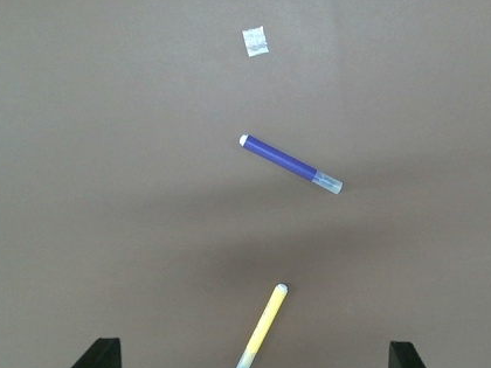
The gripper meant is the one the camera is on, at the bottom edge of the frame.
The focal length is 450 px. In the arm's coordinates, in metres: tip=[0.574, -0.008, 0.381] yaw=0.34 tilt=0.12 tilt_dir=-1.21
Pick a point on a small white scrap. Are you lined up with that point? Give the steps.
Small white scrap: at (254, 40)
Where the gripper would land: (275, 165)
Error right in the picture ≈ -0.021 m
Error up in the picture ≈ 0.145 m
Picture right, in the arm's axes = (cos(yaw), sin(yaw)) = (cos(0.34), sin(0.34)) = (0.943, 0.333)
Picture up, in the arm's axes = (-sin(yaw), cos(yaw)) = (-0.333, 0.943)
Move = error right × picture right + error up × picture up = -0.021 × (0.943, 0.333) + 0.145 × (-0.333, 0.943) = (-0.068, 0.130) m
Goal = tip + move = (0.574, -0.008) + (-0.068, 0.130) = (0.506, 0.122) m
Distance to move = √((-0.068)² + 0.130²) = 0.147 m
Lined up (within 0.02 m)? 0.147 ≥ 0.02, so no
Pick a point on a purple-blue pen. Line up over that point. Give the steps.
Purple-blue pen: at (290, 162)
Where the gripper would land: (275, 165)
Error right in the picture ≈ 0.017 m
Error up in the picture ≈ 0.004 m
Picture right, in the arm's axes = (cos(yaw), sin(yaw)) = (cos(0.34), sin(0.34)) = (0.943, 0.333)
Picture up, in the arm's axes = (-sin(yaw), cos(yaw)) = (-0.333, 0.943)
Move = error right × picture right + error up × picture up = 0.017 × (0.943, 0.333) + 0.004 × (-0.333, 0.943) = (0.015, 0.009) m
Goal = tip + move = (0.574, -0.008) + (0.015, 0.009) = (0.589, 0.001) m
Distance to move = √(0.015² + 0.009²) = 0.017 m
Lined up to begin with (within 0.02 m)? 0.017 < 0.02, so yes
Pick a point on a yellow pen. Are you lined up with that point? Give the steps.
Yellow pen: at (263, 328)
Where the gripper would land: (275, 165)
Error right in the picture ≈ -0.020 m
Error up in the picture ≈ -0.208 m
Picture right, in the arm's axes = (cos(yaw), sin(yaw)) = (cos(0.34), sin(0.34)) = (0.943, 0.333)
Picture up, in the arm's axes = (-sin(yaw), cos(yaw)) = (-0.333, 0.943)
Move = error right × picture right + error up × picture up = -0.020 × (0.943, 0.333) + (-0.208) × (-0.333, 0.943) = (0.050, -0.203) m
Goal = tip + move = (0.574, -0.008) + (0.050, -0.203) = (0.624, -0.211) m
Distance to move = √(0.050² + (-0.203)²) = 0.209 m
Lined up (within 0.02 m)? 0.209 ≥ 0.02, so no
